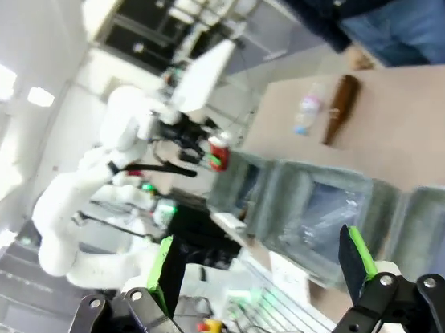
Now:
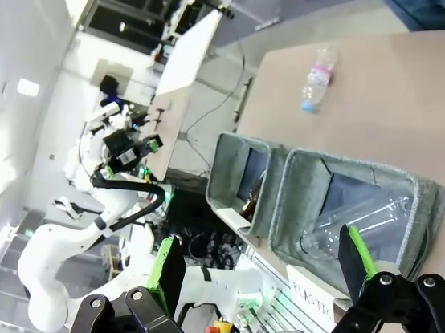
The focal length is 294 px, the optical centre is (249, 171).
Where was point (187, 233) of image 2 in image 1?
[184, 249]
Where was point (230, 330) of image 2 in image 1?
[220, 326]
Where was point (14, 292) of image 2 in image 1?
[5, 293]
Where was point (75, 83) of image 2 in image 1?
[85, 98]
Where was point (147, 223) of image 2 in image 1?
[147, 235]
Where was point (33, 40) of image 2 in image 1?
[51, 50]
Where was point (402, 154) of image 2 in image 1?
[369, 166]
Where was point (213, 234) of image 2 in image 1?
[209, 252]
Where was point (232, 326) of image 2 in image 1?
[222, 323]
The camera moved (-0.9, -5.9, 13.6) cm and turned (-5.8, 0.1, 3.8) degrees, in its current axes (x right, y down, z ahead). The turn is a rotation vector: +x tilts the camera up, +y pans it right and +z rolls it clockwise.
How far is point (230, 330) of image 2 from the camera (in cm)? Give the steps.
Same point in image 1: (220, 326)
Lens distortion: too large to triangulate
Depth by eye: about 90.4 cm
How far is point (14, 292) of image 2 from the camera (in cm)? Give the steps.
Same point in image 1: (5, 293)
Lens distortion: too large to triangulate
Depth by eye: about 251.5 cm
